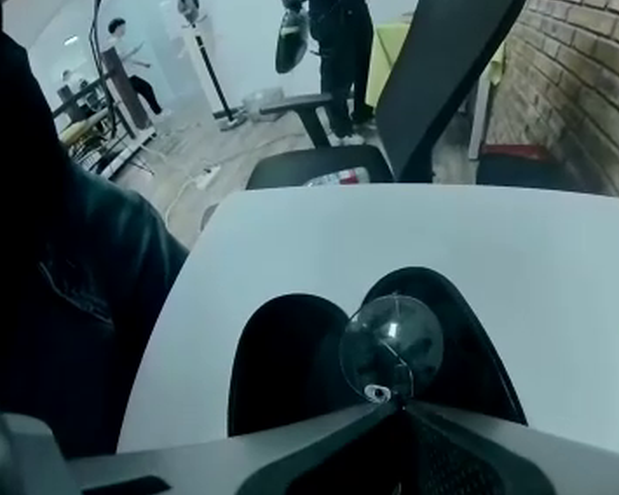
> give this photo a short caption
a gripper reaches over a white table with a clear, round bulb-like object between its dark fingertips, in a busy room.
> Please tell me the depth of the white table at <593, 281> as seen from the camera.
About 12.3 centimeters.
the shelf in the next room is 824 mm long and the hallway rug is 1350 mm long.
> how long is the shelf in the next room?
824 mm
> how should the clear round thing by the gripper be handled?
hold it gently and don't squeeze hard, since it looks like it could be thin and breakable.
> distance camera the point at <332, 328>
About 16.8 centimeters.
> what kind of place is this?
it's an indoor workspace with a brick wall on one side, an office-type chair and people in the background.
